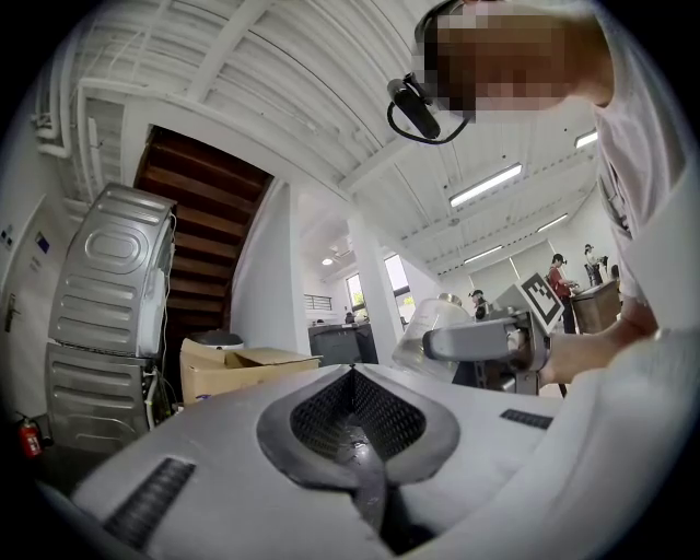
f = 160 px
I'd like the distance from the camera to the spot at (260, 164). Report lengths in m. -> 1.199 m
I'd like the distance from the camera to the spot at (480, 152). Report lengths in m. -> 1.532 m
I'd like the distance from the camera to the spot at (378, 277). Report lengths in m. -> 1.661 m
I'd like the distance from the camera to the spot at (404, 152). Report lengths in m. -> 1.413 m
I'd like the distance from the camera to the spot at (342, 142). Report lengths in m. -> 1.375 m
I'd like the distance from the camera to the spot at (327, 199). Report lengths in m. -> 1.759 m
